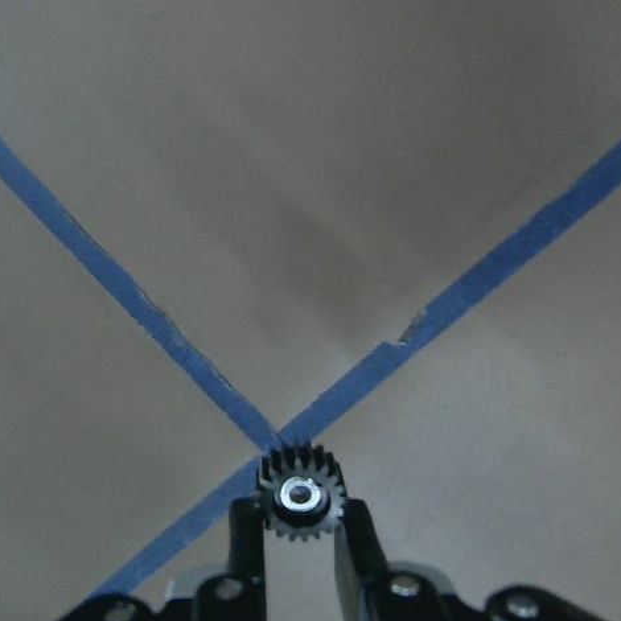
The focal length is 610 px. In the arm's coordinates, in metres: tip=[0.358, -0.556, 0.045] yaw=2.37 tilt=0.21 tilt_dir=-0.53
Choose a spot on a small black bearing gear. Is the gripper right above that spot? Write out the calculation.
Small black bearing gear: at (300, 488)
Going straight down, the gripper lands at: (297, 538)
Gap right in the picture ≈ 0.001 m
Gap up in the picture ≈ 0.013 m
Picture right, in the arm's axes = (cos(yaw), sin(yaw)) = (cos(2.37), sin(2.37)) = (-0.717, 0.697)
Picture up, in the arm's axes = (-sin(yaw), cos(yaw)) = (-0.697, -0.717)
Move = gap right × picture right + gap up × picture up = 0.001 × (-0.717, 0.697) + 0.013 × (-0.697, -0.717) = (-0.010, -0.009) m
Target = tip + move = (0.358, -0.556) + (-0.010, -0.009) = (0.348, -0.565) m
Length of the move = √((-0.010)² + (-0.009)²) = 0.013 m
Lined up (within 0.02 m)? 0.013 < 0.02, so yes
